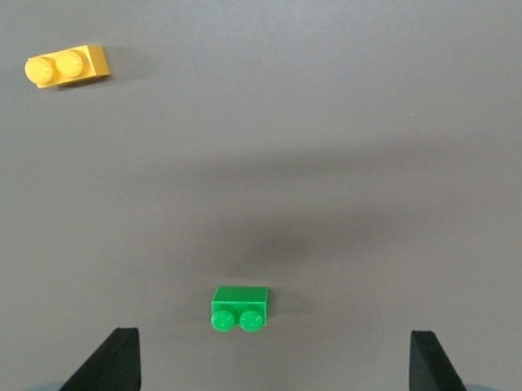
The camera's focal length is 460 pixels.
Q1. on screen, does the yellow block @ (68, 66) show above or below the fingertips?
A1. Above

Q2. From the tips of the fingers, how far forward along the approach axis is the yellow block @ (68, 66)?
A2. Approx. 0.301 metres

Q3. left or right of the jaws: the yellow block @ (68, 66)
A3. Left

